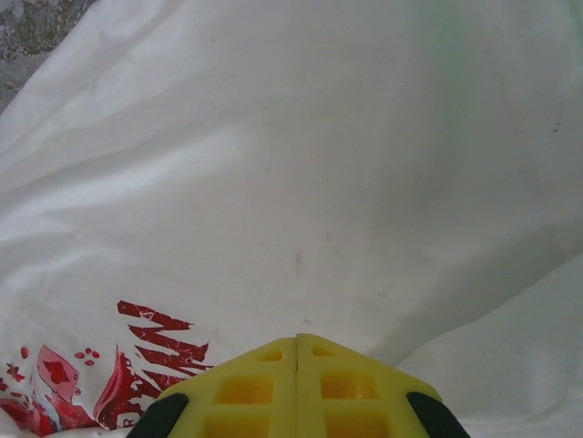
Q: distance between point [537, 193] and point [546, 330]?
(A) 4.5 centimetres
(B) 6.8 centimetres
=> A
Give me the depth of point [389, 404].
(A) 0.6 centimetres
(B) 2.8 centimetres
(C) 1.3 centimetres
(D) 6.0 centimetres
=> D
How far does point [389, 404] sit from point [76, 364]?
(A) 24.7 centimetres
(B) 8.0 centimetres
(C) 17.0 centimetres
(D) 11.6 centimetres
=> A
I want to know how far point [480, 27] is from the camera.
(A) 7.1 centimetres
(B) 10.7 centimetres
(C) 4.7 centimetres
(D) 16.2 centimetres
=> B
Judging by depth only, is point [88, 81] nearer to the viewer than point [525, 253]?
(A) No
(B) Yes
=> A
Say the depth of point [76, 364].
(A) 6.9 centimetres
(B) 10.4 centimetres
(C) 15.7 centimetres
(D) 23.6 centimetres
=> D
